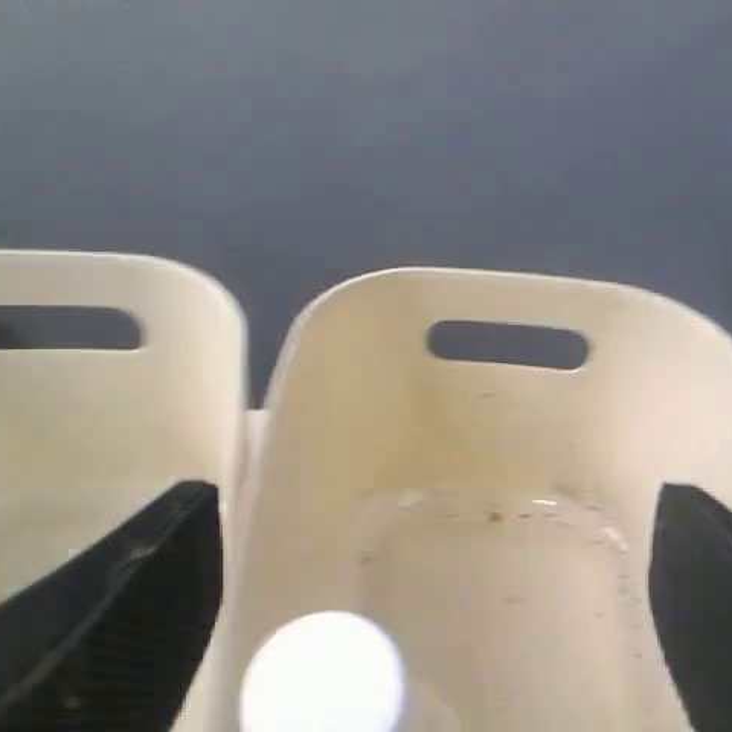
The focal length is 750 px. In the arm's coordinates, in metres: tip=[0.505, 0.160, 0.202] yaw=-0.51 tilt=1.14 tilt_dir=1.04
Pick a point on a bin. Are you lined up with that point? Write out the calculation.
Bin: at (508, 412)
Going straight down, the gripper lands at: (417, 705)
Gap right in the image ≈ 0.045 m
Gap up in the image ≈ 0.168 m
Image right, in the arm's axes = (cos(yaw), sin(yaw)) = (cos(-0.51), sin(-0.51)) = (0.873, -0.488)
Image up, in the arm's axes = (-sin(yaw), cos(yaw)) = (0.488, 0.873)
Move = gap right * image right + gap up * image up = 0.045 * (0.873, -0.488) + 0.168 * (0.488, 0.873) = (0.121, 0.125) m
Target = tip + move = (0.505, 0.160) + (0.121, 0.125) = (0.626, 0.285) m
Distance to move = sqrt(0.121^2 + 0.125^2) = 0.174 m
Lined up (within 0.02 m)? 0.174 >= 0.02, so no
